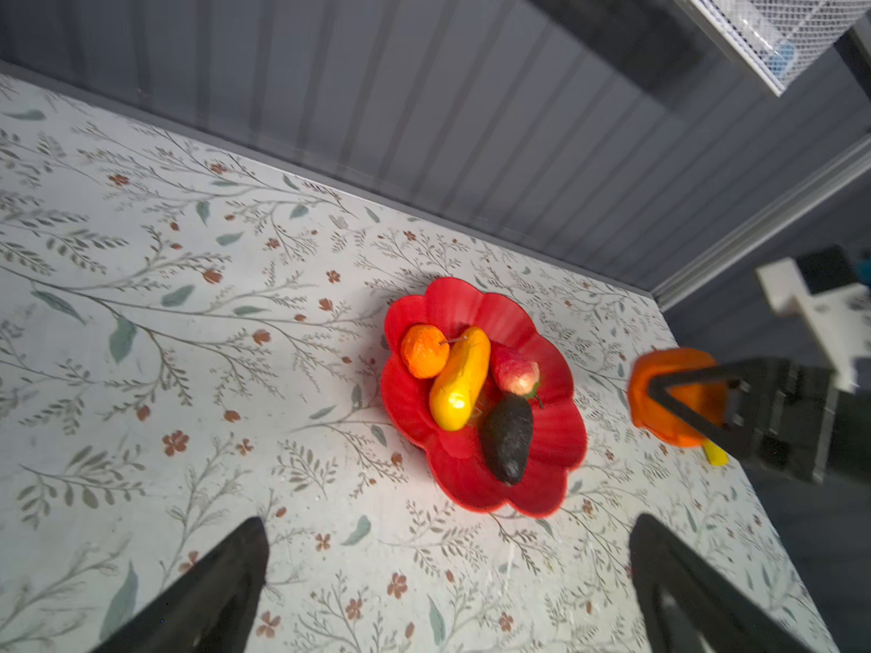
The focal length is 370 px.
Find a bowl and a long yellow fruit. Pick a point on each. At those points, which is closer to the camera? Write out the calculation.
Bowl: pixel (453, 307), depth ~ 44.6 cm
Long yellow fruit: pixel (460, 379), depth ~ 36.7 cm
Depths: 36.7 < 44.6
Answer: long yellow fruit
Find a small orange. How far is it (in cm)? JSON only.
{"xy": [423, 345], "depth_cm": 36.7}
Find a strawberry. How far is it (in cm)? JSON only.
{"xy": [514, 373], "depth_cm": 41.0}
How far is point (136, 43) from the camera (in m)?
0.379
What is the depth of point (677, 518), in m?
0.490
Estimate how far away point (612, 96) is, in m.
0.496
